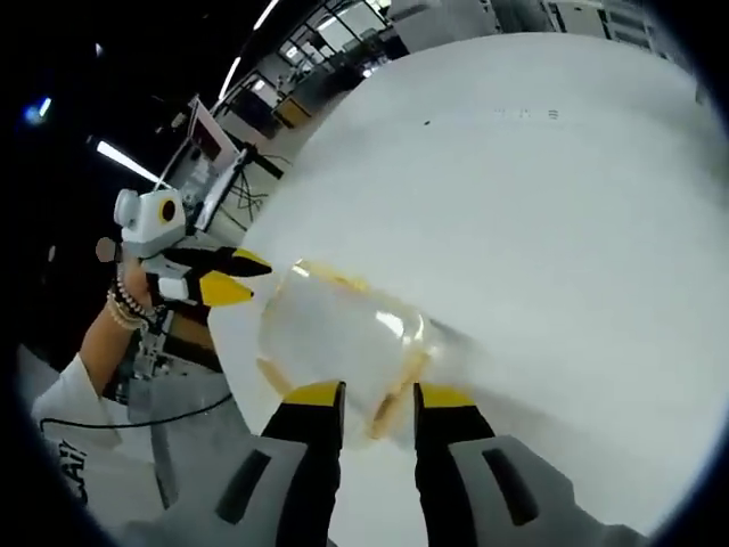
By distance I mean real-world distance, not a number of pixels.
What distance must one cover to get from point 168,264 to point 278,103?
6.039m

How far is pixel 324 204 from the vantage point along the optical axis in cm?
41.7

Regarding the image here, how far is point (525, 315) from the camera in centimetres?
16.4

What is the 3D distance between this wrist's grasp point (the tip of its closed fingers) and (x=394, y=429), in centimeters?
9.9

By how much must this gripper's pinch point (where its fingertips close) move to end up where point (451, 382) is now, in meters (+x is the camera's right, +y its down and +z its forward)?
(0.052, 0.031, 0.051)

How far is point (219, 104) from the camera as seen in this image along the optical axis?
3.835 metres

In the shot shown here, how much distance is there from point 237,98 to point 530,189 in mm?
6231

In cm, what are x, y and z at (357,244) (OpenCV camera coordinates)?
(-2.2, -4.4, 31.5)

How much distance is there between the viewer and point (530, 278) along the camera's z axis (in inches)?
6.77

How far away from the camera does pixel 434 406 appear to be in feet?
0.291

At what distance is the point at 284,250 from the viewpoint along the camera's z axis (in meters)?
0.437

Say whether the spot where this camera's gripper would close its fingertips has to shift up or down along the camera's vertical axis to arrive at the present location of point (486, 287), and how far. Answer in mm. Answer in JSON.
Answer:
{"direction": "up", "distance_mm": 47}

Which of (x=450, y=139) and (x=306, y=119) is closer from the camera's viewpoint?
(x=450, y=139)

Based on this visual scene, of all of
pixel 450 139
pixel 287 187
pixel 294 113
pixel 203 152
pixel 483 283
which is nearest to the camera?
pixel 483 283

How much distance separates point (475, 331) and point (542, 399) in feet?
0.270

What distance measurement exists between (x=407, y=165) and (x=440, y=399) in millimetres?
318

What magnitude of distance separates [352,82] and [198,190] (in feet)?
13.463

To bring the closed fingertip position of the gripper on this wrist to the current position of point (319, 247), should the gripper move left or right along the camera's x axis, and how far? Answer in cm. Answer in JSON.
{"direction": "left", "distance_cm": 9.6}

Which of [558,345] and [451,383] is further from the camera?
[451,383]

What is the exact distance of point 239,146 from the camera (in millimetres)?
603

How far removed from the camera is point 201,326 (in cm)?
164.2

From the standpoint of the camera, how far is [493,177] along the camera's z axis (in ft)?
0.756

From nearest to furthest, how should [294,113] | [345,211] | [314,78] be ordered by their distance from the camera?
1. [345,211]
2. [314,78]
3. [294,113]

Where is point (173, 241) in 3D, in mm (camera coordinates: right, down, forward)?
(-232, -43, 206)

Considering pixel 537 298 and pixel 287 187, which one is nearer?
pixel 537 298

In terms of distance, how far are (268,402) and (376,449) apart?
0.193m

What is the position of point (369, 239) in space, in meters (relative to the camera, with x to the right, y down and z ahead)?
(-0.006, -0.048, 0.305)
